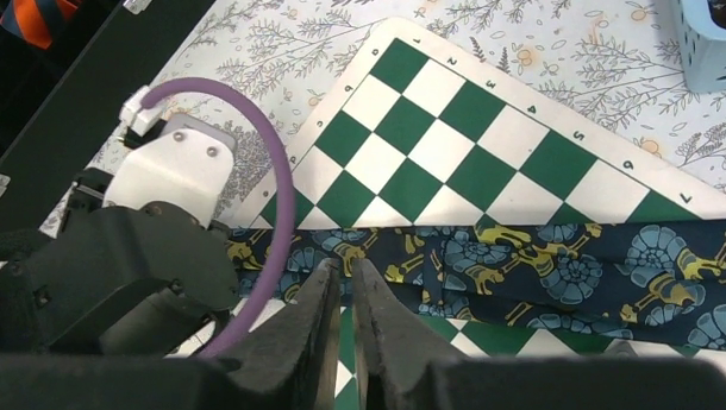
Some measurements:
Prompt: Please give distance of the surface at 274,115 from the surface at 237,237.
a. 23 cm b. 6 cm c. 11 cm
Response: c.

Prompt: What depth does the camera see the surface at 524,127 at?
a. 66 cm b. 20 cm c. 11 cm d. 37 cm
Response: d.

Prompt: Camera-to-surface at 237,237 range?
a. 42 cm b. 6 cm c. 12 cm d. 22 cm
Response: a.

